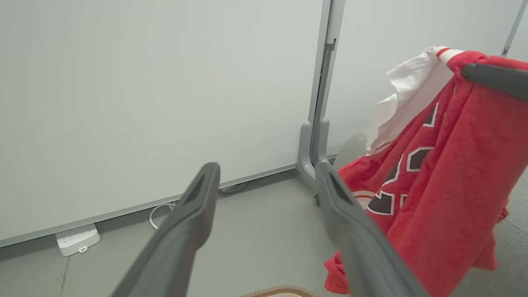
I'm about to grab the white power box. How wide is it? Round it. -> 7 centimetres
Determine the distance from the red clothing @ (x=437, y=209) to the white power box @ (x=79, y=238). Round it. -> 82 centimetres
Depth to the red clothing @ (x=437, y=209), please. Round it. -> 19 centimetres
